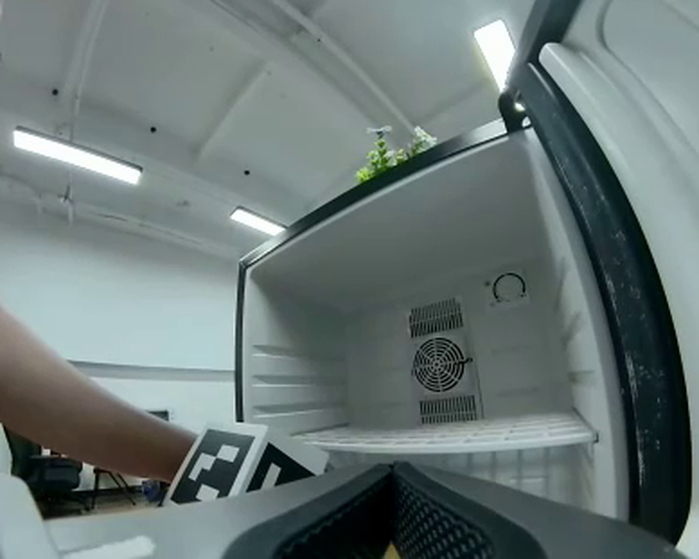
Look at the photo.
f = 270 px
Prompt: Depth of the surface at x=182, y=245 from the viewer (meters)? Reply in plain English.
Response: Around 3.6 m.

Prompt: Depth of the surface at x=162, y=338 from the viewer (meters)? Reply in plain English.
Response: Around 3.0 m.

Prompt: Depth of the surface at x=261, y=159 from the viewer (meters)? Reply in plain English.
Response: Around 2.9 m.

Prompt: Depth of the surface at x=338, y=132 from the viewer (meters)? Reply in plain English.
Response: Around 2.7 m.

